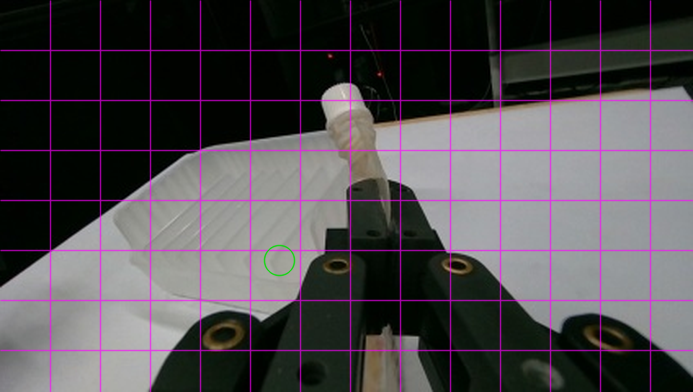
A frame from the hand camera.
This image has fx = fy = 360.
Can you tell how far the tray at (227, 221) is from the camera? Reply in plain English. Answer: Approximately 12.3 in.
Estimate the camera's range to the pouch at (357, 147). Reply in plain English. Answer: Maybe 4.9 in.
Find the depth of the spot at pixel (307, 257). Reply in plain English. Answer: Roughly 10.1 in.
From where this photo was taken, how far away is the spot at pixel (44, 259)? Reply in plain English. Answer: I'd estimate 20.8 in.
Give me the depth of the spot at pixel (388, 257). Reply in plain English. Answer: Approximately 3.1 in.
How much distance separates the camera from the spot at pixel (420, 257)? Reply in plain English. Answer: Around 3.0 in.
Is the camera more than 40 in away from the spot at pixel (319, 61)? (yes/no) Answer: yes
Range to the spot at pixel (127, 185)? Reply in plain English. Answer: The camera is 46.7 in from the spot at pixel (127, 185).
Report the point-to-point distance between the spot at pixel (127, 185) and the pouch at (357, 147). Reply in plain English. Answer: About 51.0 in, straight-line.
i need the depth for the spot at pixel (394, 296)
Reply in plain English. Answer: About 3.1 in.
